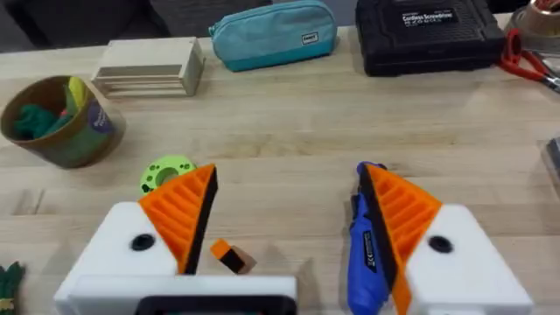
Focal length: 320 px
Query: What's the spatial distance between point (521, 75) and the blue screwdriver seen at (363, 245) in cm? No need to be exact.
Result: I get 43cm.
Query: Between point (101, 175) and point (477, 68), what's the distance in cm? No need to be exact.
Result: 68cm or so.
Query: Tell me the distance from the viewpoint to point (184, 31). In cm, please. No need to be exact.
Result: Somewhere near 190cm.
